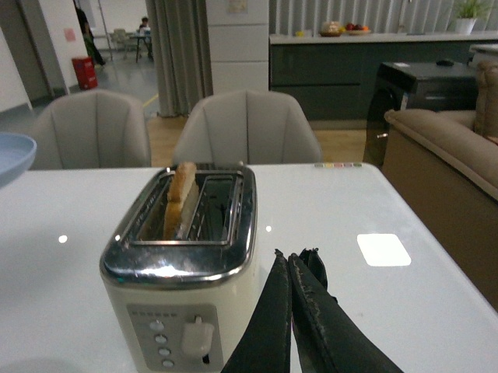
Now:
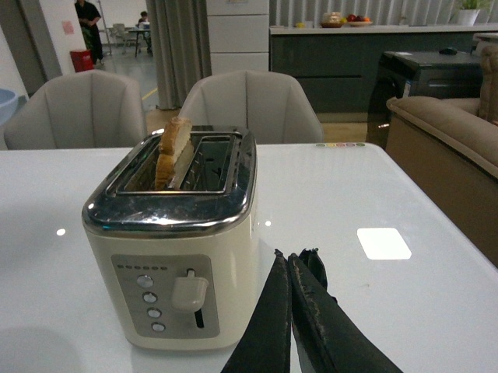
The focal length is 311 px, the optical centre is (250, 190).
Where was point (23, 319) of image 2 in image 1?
[39, 349]
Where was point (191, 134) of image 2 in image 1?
[196, 174]
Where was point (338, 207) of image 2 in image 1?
[334, 232]
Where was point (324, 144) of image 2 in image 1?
[322, 165]
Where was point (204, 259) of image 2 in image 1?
[210, 307]
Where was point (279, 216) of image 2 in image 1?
[279, 242]
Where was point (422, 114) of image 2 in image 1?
[419, 128]
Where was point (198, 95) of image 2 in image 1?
[200, 115]
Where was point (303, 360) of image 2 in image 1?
on the gripper
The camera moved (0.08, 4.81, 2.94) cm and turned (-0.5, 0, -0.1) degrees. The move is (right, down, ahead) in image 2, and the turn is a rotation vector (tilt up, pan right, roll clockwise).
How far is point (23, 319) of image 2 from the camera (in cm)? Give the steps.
In image 1: (39, 349)
Lens distortion: small
Corrected for the turn = (39, 349) rotated by (0.5, 0, 0.1) degrees = (40, 345)
Disparity in y = 345 - 319 = 26 px
Pixels from centre = 345 - 190 = 155 px
Depth = (focal length × move down - pixels from centre × move ahead) / disparity = (311 × 4.81 - 155 × 2.94) / 26 = (1495.91 - 455.7) / 26 = 1040.21 / 26 = 40.0 cm
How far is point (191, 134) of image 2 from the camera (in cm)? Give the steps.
In image 1: (196, 174)
Lens distortion: small
Corrected for the turn = (196, 174) rotated by (0.5, 0, 0.1) degrees = (196, 171)
Disparity in y = 171 - 134 = 37 px
Pixels from centre = 171 - 190 = -19 px
Depth = (focal length × move down - pixels from centre × move ahead) / disparity = (311 × 4.81 - (-19) × 2.94) / 37 = (1495.91 - (-55.86)) / 37 = 1551.77 / 37 = 41.9 cm
